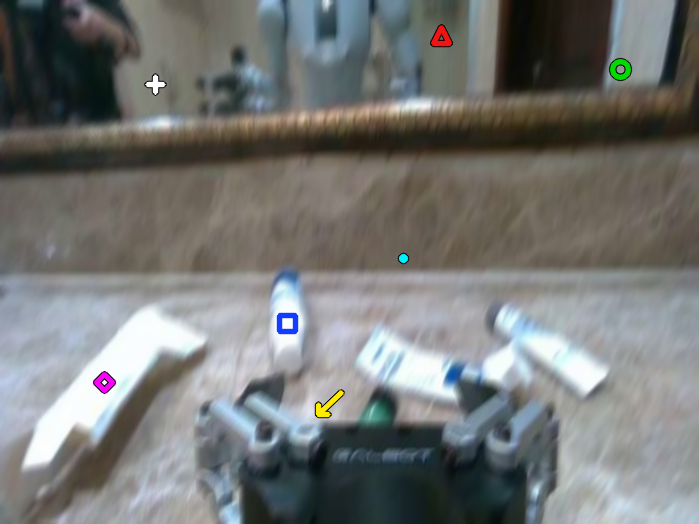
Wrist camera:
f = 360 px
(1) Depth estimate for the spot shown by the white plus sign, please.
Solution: 85.1 inches.
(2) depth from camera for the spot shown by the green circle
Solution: 29.0 inches from the camera.
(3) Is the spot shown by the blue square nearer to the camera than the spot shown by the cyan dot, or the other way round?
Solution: It's the spot shown by the blue square.
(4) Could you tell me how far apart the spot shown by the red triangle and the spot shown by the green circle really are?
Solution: Roughly 79.9 inches in a straight line.
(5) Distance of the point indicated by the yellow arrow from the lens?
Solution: Maybe 12.0 inches.
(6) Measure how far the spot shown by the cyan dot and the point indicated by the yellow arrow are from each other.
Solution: Estimated: 9.5 inches.
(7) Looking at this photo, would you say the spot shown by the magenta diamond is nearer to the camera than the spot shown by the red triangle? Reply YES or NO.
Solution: YES
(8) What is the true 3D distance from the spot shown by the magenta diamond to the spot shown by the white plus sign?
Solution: 91.4 inches
